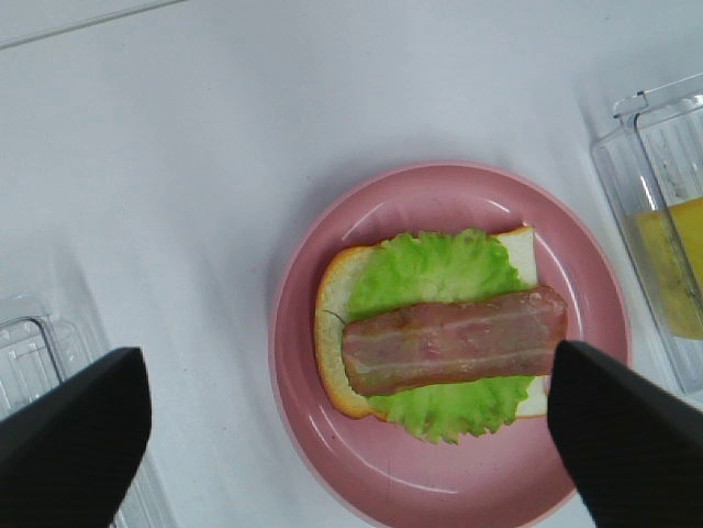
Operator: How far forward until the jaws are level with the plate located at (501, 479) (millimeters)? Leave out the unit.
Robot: 143
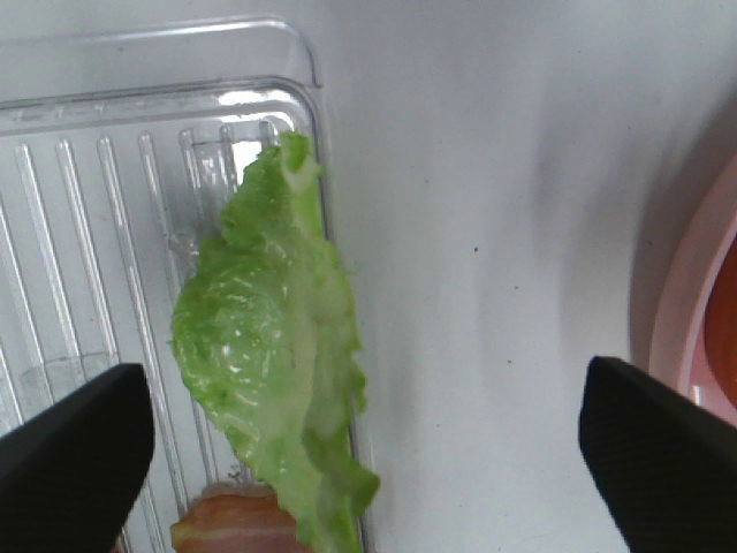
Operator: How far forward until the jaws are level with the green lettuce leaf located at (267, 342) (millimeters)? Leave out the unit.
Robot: 37
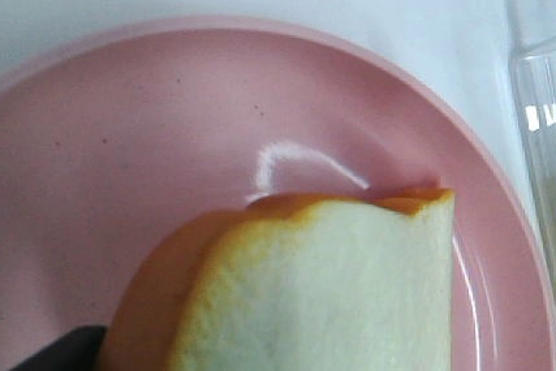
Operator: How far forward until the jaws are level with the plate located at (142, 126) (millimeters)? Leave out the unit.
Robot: 62
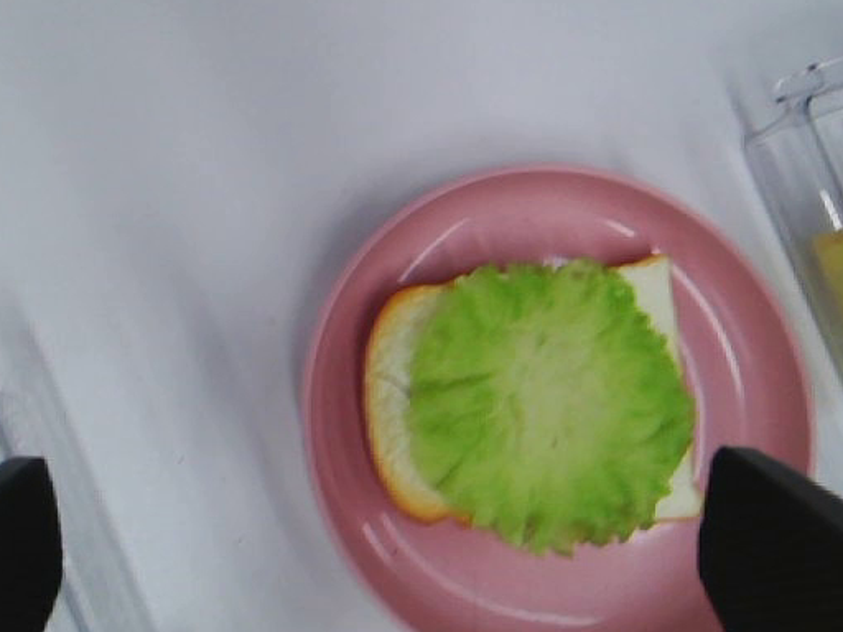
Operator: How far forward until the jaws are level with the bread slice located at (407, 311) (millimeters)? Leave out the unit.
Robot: 191
